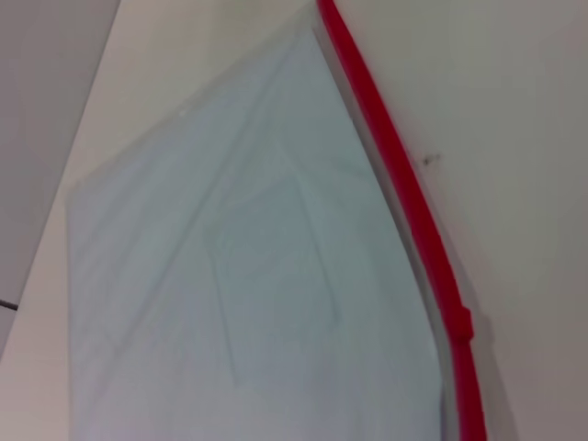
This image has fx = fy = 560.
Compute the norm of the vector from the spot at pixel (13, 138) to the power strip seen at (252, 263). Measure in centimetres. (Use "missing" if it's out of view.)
missing
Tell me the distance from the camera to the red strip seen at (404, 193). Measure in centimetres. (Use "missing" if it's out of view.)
around 23.5 cm
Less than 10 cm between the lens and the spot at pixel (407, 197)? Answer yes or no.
no
